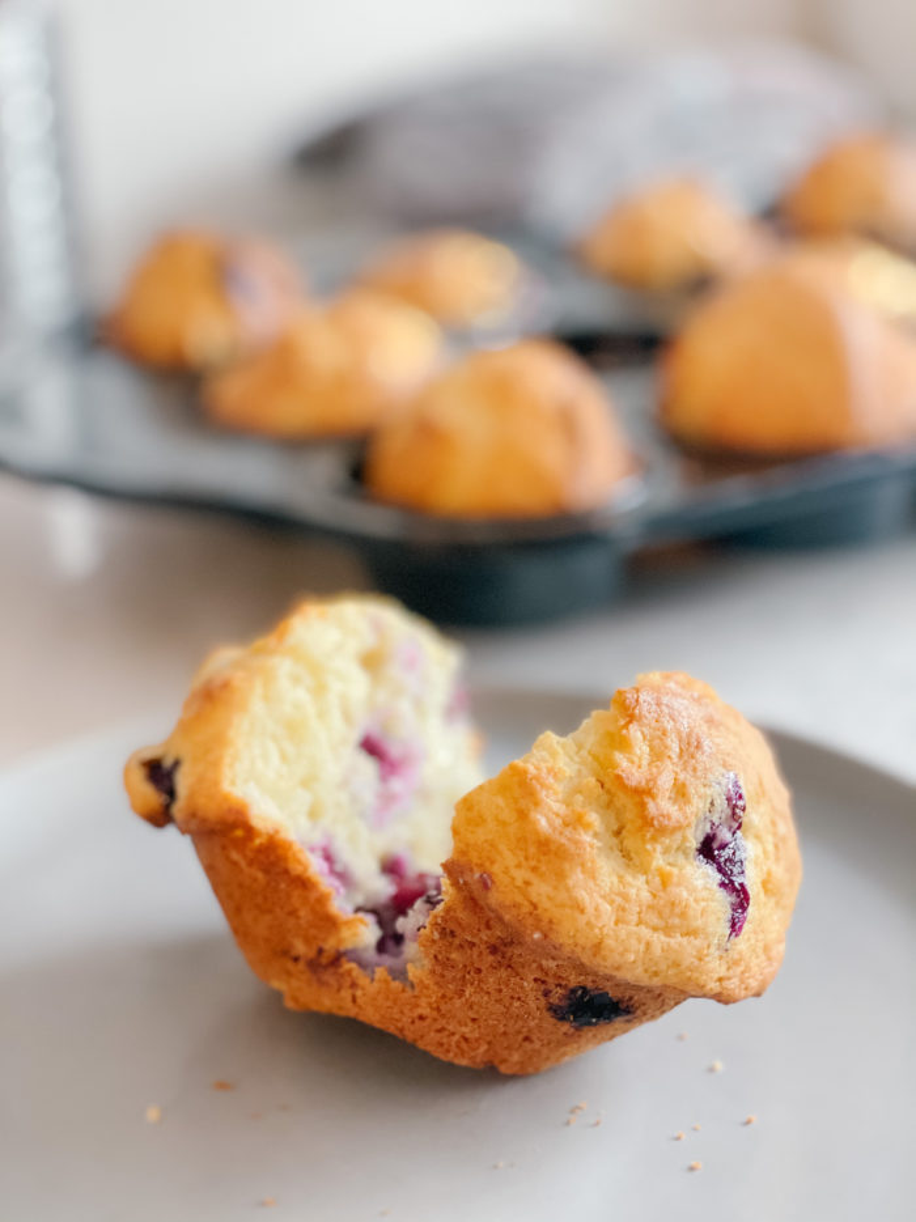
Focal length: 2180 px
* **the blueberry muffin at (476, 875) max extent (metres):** 0.077
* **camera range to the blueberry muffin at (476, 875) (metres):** 0.236
